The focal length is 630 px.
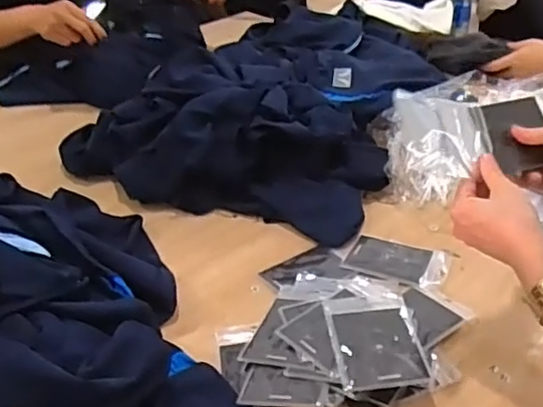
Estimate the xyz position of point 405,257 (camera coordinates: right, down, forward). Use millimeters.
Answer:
(177, 71, 809)

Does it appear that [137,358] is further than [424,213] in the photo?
No

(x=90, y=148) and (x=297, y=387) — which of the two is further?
(x=90, y=148)

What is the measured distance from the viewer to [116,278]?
694 mm

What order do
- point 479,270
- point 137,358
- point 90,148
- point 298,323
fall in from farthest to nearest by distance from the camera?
point 90,148
point 479,270
point 298,323
point 137,358

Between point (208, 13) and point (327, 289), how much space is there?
1.089 meters

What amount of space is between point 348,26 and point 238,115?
1.389 feet

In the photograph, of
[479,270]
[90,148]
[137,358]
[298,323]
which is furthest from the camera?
[90,148]

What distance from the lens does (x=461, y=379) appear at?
62.9cm

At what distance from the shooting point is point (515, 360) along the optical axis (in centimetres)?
64.3

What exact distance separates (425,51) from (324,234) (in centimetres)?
63.3

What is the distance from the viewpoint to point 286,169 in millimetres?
937

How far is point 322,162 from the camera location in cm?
93.0

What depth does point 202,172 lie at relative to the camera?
905mm

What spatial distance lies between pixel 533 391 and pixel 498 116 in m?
0.286

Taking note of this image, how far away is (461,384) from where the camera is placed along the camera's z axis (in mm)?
624

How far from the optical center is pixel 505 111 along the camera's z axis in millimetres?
657

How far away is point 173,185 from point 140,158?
6.0cm

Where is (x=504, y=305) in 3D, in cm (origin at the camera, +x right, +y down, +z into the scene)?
(27.0, 11.8, 70.4)

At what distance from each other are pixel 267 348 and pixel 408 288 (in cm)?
18.9

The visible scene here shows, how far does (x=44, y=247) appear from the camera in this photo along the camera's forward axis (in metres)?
0.706

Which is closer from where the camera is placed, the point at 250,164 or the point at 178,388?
the point at 178,388

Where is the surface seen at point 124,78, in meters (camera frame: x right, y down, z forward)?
(-0.290, -0.247, 1.286)
